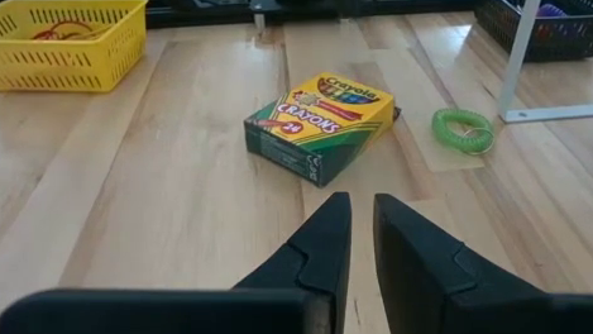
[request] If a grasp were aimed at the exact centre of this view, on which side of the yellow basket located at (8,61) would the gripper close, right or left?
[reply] Right
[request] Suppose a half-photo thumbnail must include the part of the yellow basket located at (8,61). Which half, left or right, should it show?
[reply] Left
